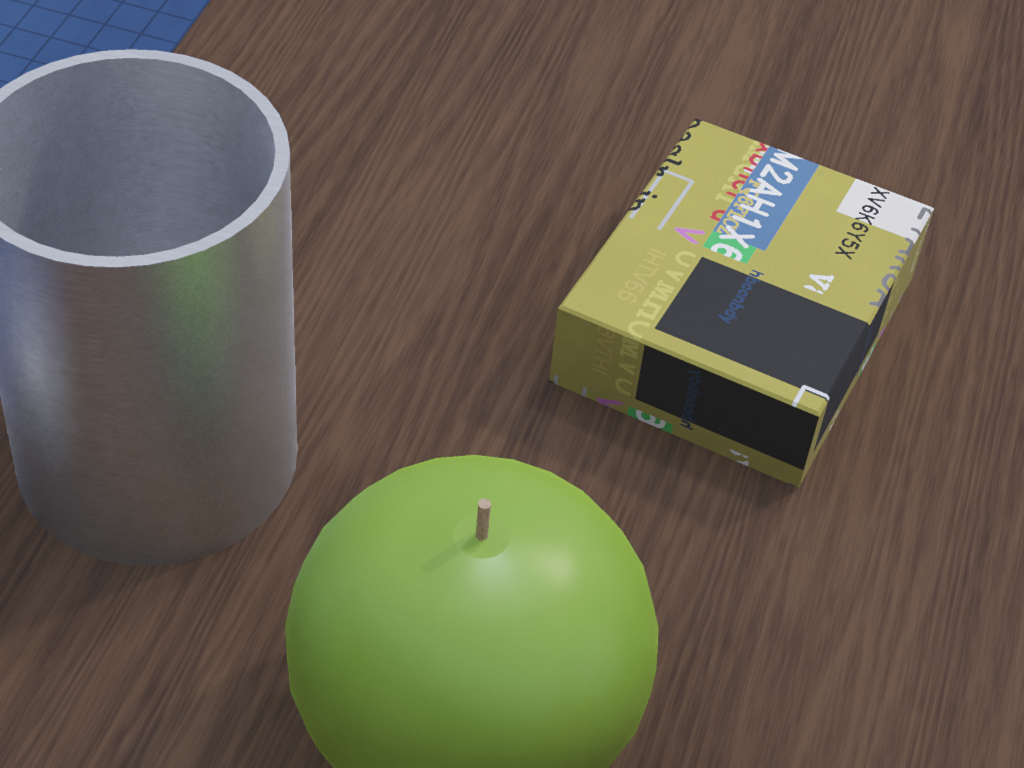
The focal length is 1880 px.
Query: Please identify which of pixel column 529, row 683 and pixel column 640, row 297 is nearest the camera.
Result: pixel column 529, row 683
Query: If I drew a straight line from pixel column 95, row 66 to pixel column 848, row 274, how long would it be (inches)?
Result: approx. 7.9 inches
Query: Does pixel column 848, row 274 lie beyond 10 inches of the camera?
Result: yes
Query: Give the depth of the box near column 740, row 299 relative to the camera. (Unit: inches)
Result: approx. 19.0 inches
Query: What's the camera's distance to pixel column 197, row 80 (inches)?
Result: approx. 16.6 inches
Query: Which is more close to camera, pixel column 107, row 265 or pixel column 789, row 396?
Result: pixel column 107, row 265
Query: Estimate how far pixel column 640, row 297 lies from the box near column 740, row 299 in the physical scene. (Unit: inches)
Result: approx. 1.0 inches
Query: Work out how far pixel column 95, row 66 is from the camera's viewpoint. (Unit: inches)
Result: approx. 16.5 inches
